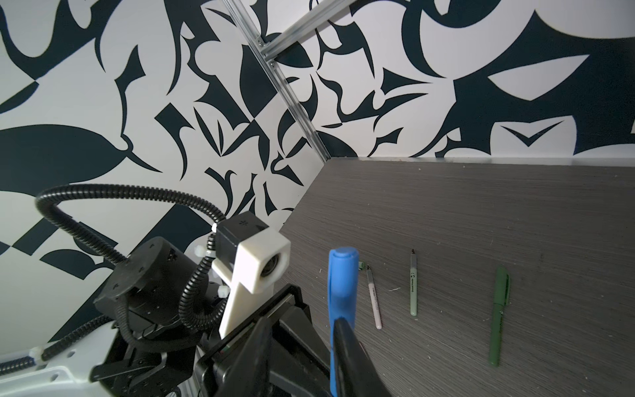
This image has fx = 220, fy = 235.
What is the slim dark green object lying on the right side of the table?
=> It is a dark green pen.
Tell me how much farther the gripper must advance to line up with the pale pink pen at column 374, row 298. (Unit: cm) No need to be exact. Just the number.
=> 25
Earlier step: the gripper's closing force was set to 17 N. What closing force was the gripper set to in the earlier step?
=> The gripper's closing force was set to 17 N.
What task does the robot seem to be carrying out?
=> picking up pens
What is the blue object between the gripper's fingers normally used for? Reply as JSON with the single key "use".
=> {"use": "writing"}
